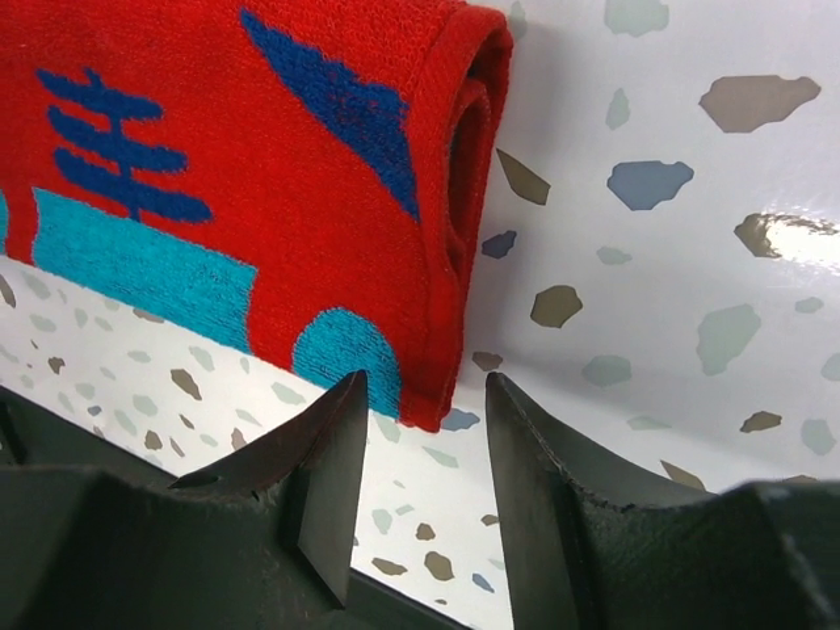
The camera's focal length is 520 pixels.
Find: distance between gripper tips and the towel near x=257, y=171.
A) 0.017 m
B) 0.038 m
C) 0.081 m
C
